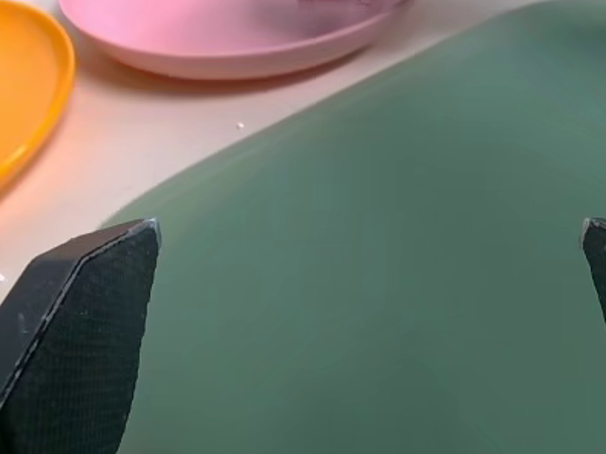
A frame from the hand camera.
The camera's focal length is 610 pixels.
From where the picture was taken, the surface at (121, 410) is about 0.083 m away.
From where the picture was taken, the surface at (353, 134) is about 0.243 m away.
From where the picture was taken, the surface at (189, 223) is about 0.216 m away.
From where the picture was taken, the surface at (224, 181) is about 0.230 m away.
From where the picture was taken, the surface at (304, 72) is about 0.283 m away.
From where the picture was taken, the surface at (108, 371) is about 0.079 m away.
